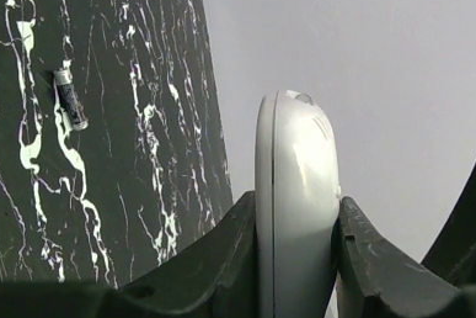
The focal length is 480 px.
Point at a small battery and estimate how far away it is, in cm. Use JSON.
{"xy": [70, 102], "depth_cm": 32.7}
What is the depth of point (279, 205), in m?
0.108
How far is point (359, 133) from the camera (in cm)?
76.5
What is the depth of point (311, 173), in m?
0.110
